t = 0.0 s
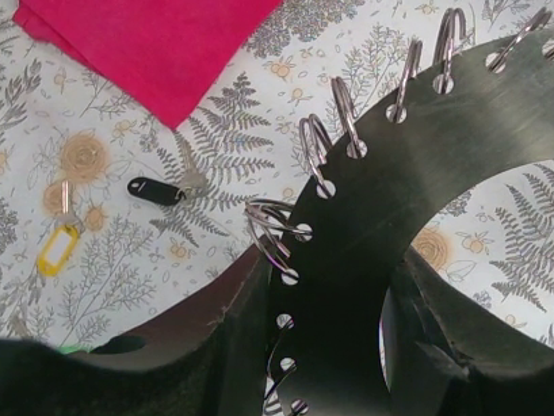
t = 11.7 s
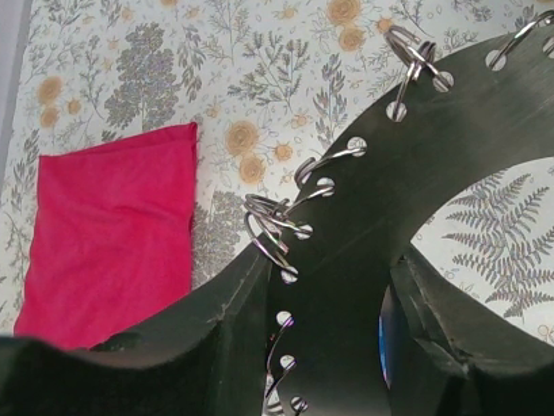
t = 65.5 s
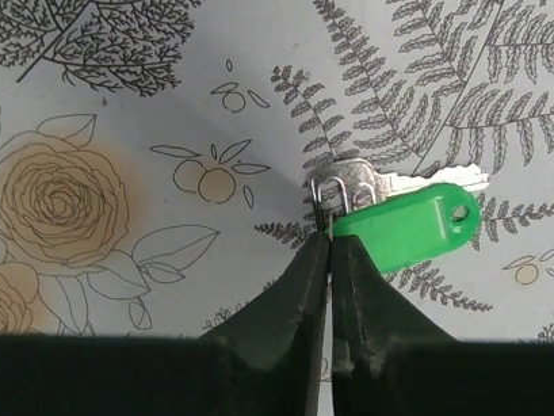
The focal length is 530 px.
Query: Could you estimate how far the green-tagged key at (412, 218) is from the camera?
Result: In this image, the depth of the green-tagged key at (412, 218) is roughly 149 mm.
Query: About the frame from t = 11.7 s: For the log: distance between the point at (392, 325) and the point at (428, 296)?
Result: Measured in 3D, the distance from the point at (392, 325) to the point at (428, 296) is 21 mm.
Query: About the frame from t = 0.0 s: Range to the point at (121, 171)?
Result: From where the picture was taken, the point at (121, 171) is about 485 mm away.
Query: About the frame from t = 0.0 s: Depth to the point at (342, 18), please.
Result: The point at (342, 18) appears at a camera distance of 459 mm.
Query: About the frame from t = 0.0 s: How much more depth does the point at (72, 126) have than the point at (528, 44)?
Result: Compared with the point at (528, 44), the point at (72, 126) is farther from the lens by 397 mm.
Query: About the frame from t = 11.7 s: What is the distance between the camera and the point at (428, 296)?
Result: The camera sees the point at (428, 296) at a depth of 96 mm.
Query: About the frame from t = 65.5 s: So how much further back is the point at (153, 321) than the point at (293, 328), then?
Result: How much farther the point at (153, 321) is than the point at (293, 328) from the camera: 83 mm.
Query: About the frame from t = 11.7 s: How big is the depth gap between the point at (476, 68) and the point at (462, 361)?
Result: Relative to the camera, the point at (476, 68) is deeper than the point at (462, 361) by 39 mm.
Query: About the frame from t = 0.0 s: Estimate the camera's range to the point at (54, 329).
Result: From where the picture was taken, the point at (54, 329) is about 488 mm away.
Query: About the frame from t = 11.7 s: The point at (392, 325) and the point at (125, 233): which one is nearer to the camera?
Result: Of the point at (392, 325) and the point at (125, 233), the one in front from the camera's view is the point at (392, 325).
